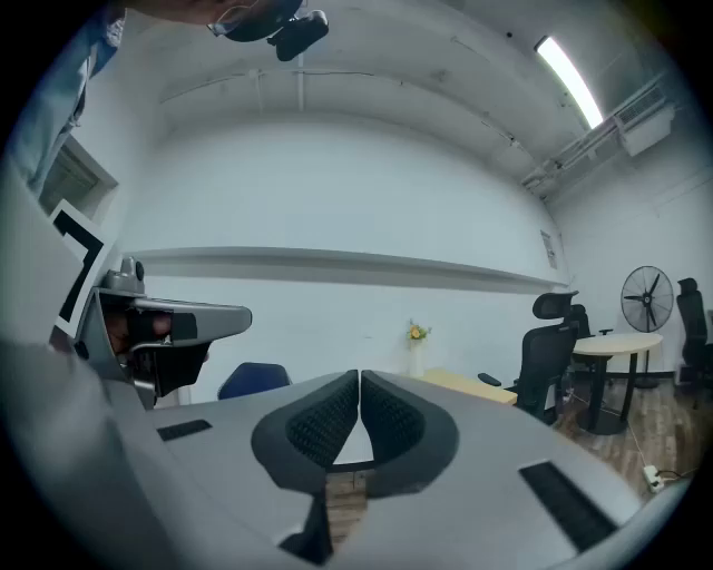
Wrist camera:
From where this photo was taken, how far away is the table at 469,385 (millimeters)? Roughly is fine.
~741 mm

How far back from the lens is the spot at pixel 471,327 (millimeters)? Roughly is fine.
~1272 mm

I'm wondering how far the spot at pixel 380,305 is from the table at 469,385. Give it in millimeters. Roughly is fine.
~730 mm

Less than 500 mm from the camera: is that where the spot at pixel 426,377 is?
No

I need to know: is the spot at pixel 509,218 over 1000 mm from the camera?
Yes

which of the spot at pixel 380,305 and the spot at pixel 499,293 does the camera see from farther away
The spot at pixel 499,293

